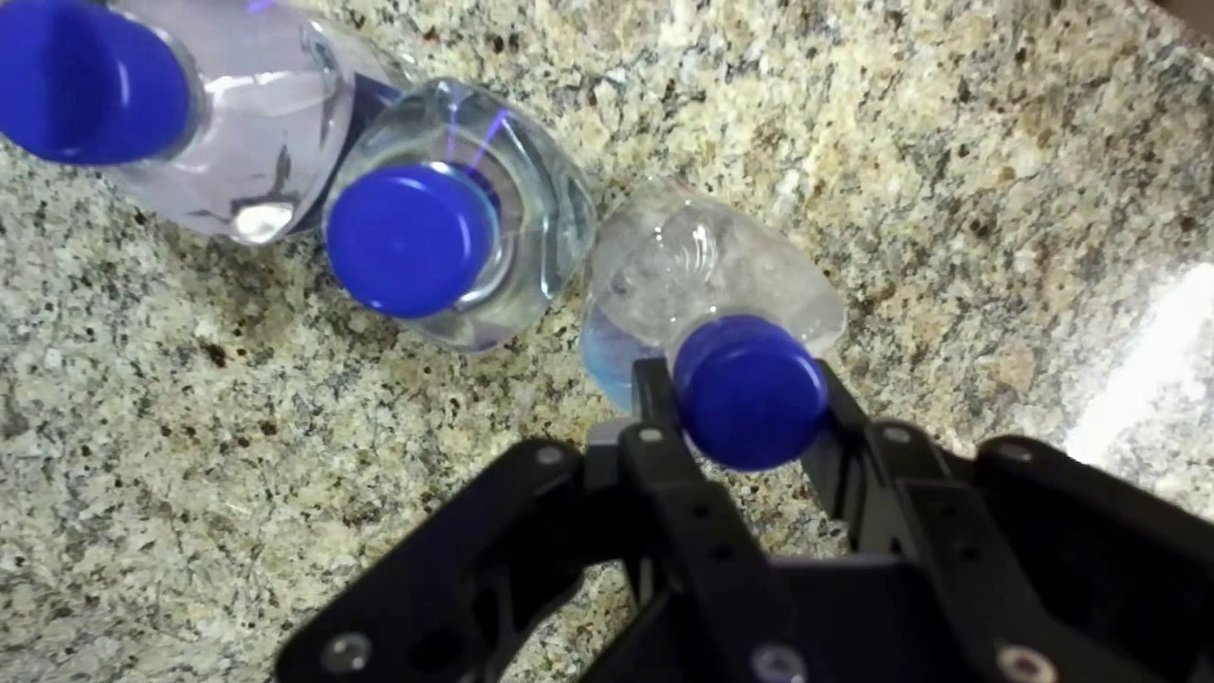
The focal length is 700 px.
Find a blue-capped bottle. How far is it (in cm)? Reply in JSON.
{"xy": [461, 210], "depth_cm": 13.4}
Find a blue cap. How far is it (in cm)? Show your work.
Pixel: (747, 378)
Edge pixels: (734, 315), (768, 468)
Size in pixels = sqrt((768 - 734)^2 + (468 - 315)^2) = 157 px
Real size ≈ 3.3 cm
Distance = focal length * real size / size in pixels = 700 * 3.3 / 157 = 14.7 cm
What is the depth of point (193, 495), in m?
0.344
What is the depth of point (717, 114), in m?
0.298
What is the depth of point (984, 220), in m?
0.309
